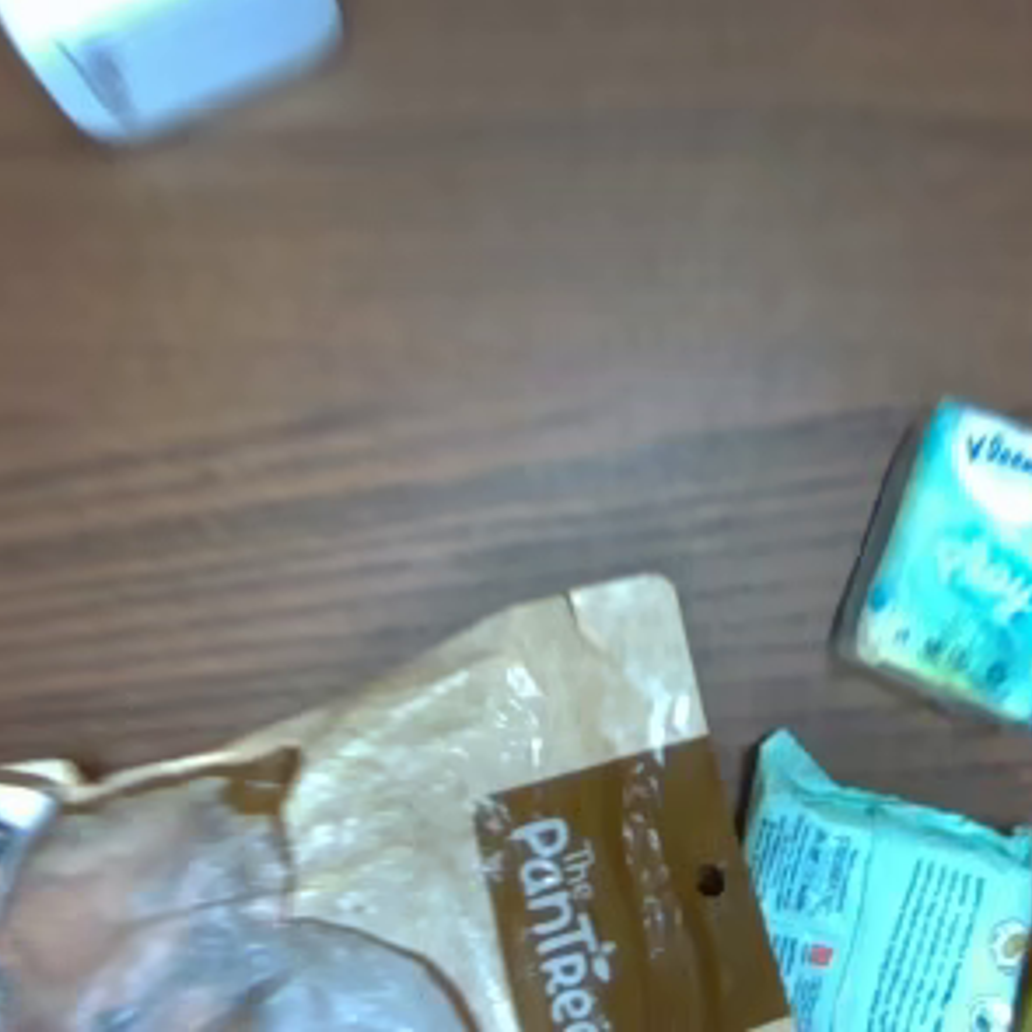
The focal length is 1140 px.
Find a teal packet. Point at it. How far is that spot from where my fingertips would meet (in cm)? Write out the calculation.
Where the fingertips would meet: at (512, 814), depth ≈ 9.5 cm
Teal packet: at (995, 505), depth ≈ 29.9 cm
Ahead = object depth − fingertip depth = 29.9 − 9.5 = 20.4 cm
Right of the fingertips ≈ 12.7 cm
Down from the fingertips ≈ -0.6 cm
Total distance = √(ahead² + right² + down²) = √(20.4² + 12.7² + (-0.6)²) = 24.0 cm
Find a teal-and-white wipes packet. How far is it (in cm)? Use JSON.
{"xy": [893, 886], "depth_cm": 27.9}
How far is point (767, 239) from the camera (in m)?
0.348
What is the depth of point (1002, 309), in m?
0.340
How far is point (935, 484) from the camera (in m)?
0.302
